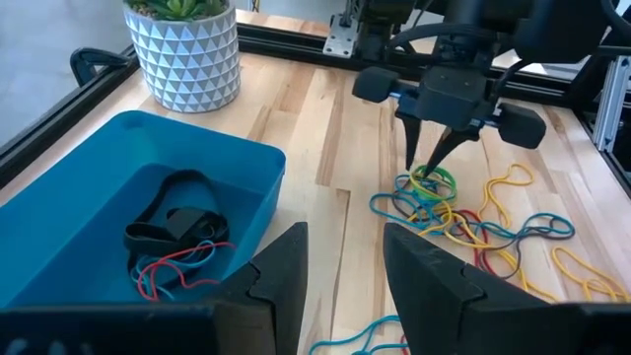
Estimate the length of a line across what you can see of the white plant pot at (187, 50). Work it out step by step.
Actual size ≈ 12.2 cm
Opposite edges: (138, 58), (238, 57)
Size in pixels = √((238 − 138)² + (58 − 57)²) = 100 px
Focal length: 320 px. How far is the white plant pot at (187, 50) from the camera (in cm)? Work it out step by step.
Depth = focal length × actual size ÷ size in pixels = 320 × 12.2 ÷ 100 = 39.0 cm
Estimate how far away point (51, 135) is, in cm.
37.8
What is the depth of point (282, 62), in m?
0.560
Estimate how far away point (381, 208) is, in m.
0.361
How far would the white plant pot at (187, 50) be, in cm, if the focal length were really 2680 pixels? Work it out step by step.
Depth = focal length × actual size ÷ size in pixels = 2680 × 12.2 ÷ 100 = 327.0 cm
